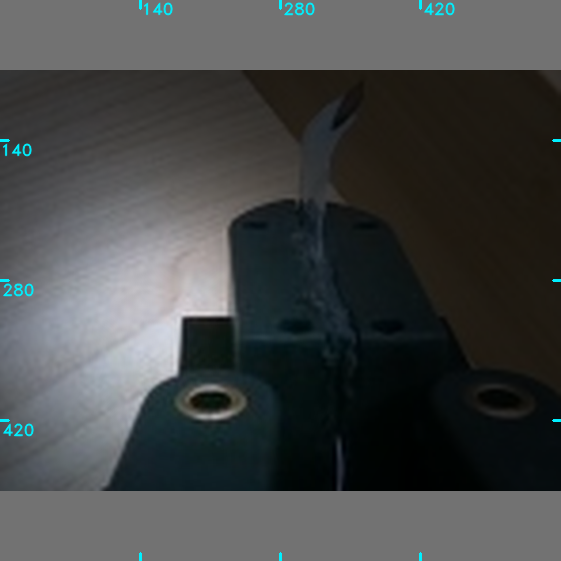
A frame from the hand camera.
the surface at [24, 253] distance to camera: 7.8 inches
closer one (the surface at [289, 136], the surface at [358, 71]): the surface at [358, 71]
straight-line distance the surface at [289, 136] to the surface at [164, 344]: 3.1 inches
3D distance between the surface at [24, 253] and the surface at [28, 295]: 0.5 inches
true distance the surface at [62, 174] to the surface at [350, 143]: 3.0 inches
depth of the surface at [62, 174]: 8.4 inches
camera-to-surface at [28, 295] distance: 7.5 inches
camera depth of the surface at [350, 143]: 8.6 inches
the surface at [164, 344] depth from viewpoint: 7.6 inches
